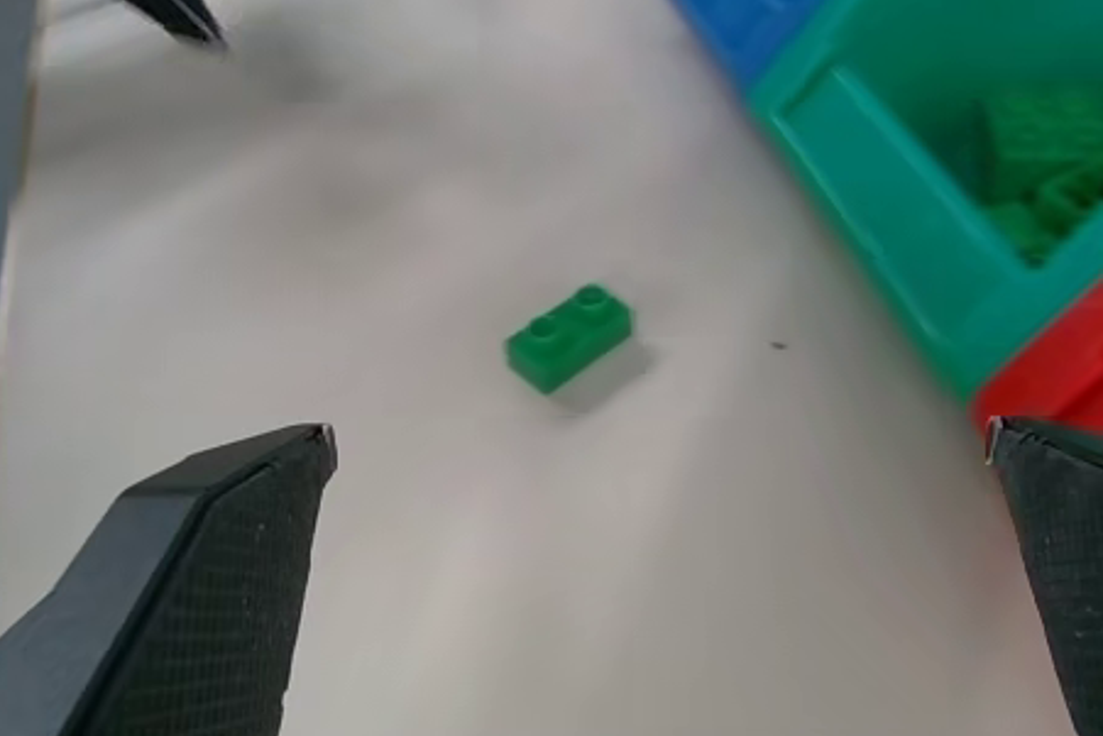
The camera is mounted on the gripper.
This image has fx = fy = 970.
[INFO] true length of the green block at x=588, y=326: 3.2 centimeters
[INFO] the green block at x=588, y=326_width: 1.7 centimeters
